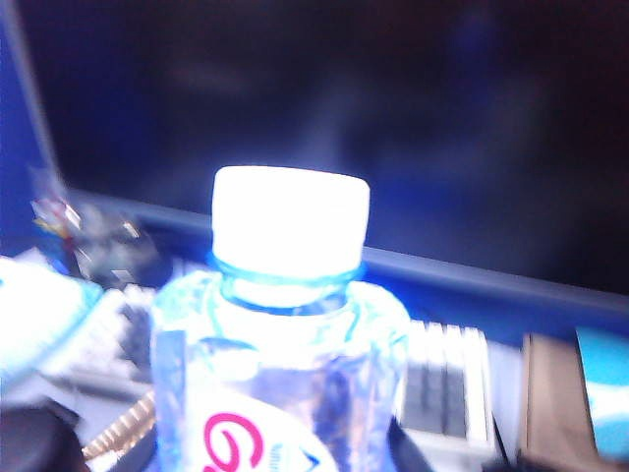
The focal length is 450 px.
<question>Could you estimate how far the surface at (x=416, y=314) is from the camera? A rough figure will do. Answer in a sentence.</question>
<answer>The distance from the camera to the surface at (x=416, y=314) comes out to 55 centimeters.</answer>
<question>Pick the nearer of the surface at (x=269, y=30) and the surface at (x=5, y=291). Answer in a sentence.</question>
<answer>Of the surface at (x=269, y=30) and the surface at (x=5, y=291), the one in front from the camera's view is the surface at (x=269, y=30).</answer>
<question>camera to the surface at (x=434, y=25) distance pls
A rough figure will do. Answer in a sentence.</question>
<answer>From where the picture was taken, the surface at (x=434, y=25) is about 31 centimeters away.</answer>
